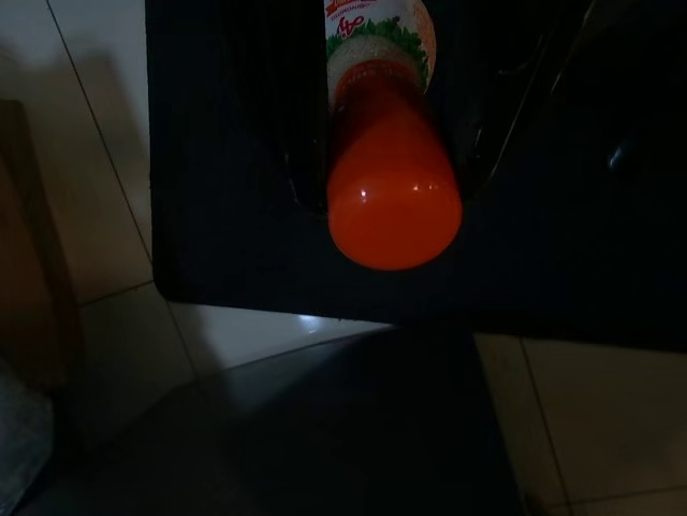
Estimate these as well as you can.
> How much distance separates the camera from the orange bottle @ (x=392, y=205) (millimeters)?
72 millimeters
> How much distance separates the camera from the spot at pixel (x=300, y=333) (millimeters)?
750 millimeters
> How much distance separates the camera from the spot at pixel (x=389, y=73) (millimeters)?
93 millimeters
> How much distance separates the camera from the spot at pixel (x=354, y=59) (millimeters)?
106 millimeters
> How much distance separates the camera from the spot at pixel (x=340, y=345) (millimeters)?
711 millimeters
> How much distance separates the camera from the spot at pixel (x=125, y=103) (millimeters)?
717 millimeters
